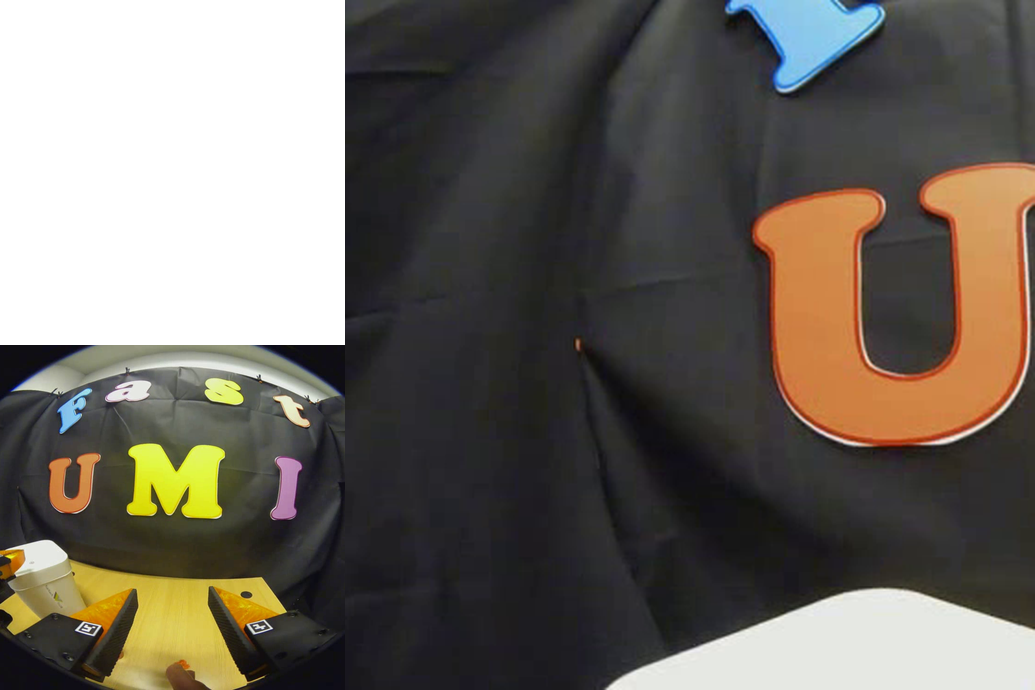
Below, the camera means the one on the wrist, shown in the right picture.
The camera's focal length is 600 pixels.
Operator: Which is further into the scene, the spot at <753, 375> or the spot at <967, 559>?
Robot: spot at <753, 375>
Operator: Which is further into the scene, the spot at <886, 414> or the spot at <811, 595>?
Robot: spot at <811, 595>
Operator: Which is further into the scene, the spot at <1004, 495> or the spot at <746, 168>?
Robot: spot at <746, 168>
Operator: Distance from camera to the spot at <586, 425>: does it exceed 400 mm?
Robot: yes
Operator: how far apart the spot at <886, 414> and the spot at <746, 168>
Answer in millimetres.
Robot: 360
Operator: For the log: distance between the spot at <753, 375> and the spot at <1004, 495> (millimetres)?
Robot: 280
